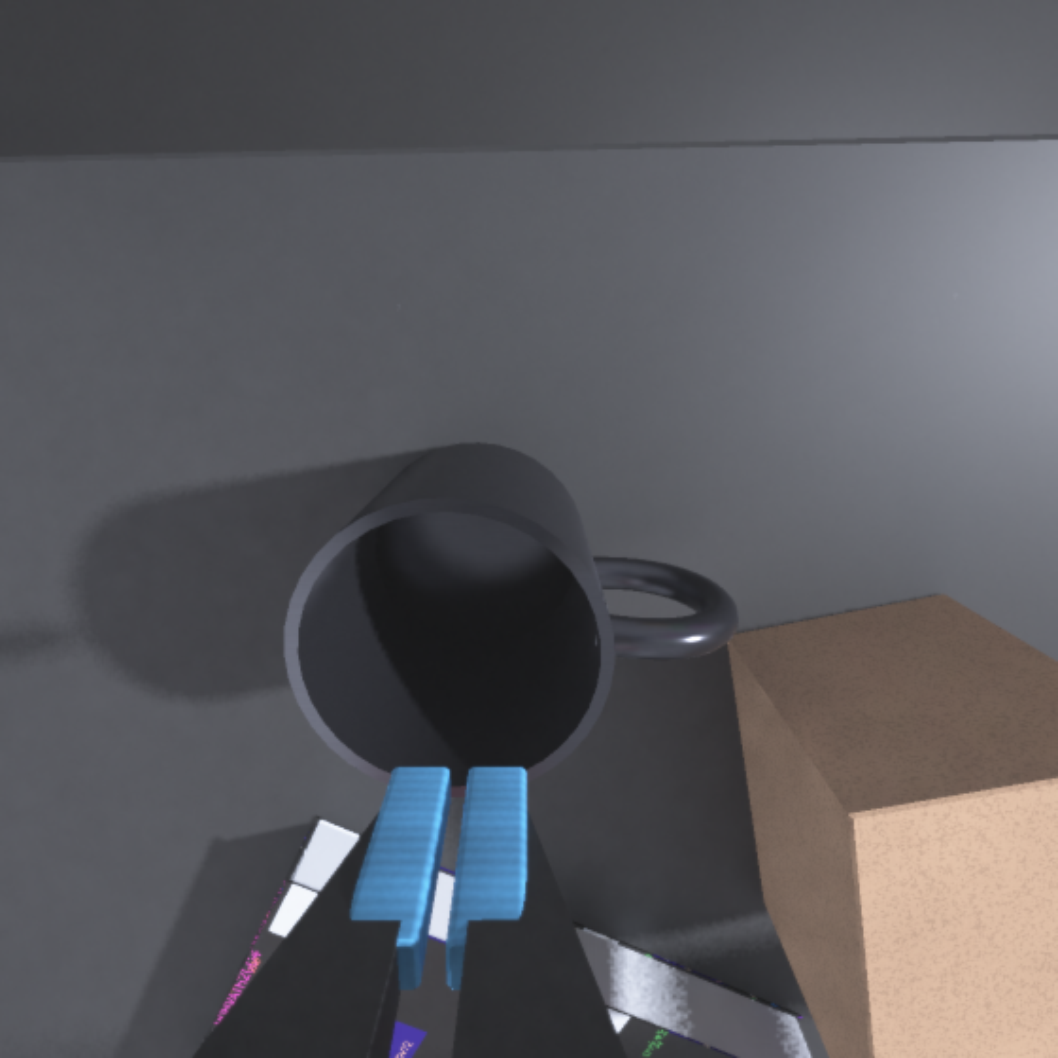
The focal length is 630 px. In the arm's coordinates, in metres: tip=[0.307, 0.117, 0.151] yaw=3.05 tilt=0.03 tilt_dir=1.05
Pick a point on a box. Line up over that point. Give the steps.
Box: pixel (907, 826)
Spot straight below the gripper: (496, 558)
Offset right in the image ≈ 0.092 m
Offset up in the image ≈ -0.032 m
Image right, in the arm's axes = (cos(yaw), sin(yaw)) = (cos(3.05), sin(3.05)) = (-0.996, 0.091)
Image up, in the arm's axes = (-sin(yaw), cos(yaw)) = (-0.091, -0.996)
Move = offset right × image right + offset up × image up = 0.092 × (-0.996, 0.091) + (-0.032) × (-0.091, -0.996) = (-0.089, 0.040) m
Goal = tip + move = (0.307, 0.117) + (-0.089, 0.040) = (0.218, 0.157) m
Length of the move = √((-0.089)² + 0.040²) = 0.098 m
Already lined up (within 0.02 m)? 0.098 ≥ 0.02, so no
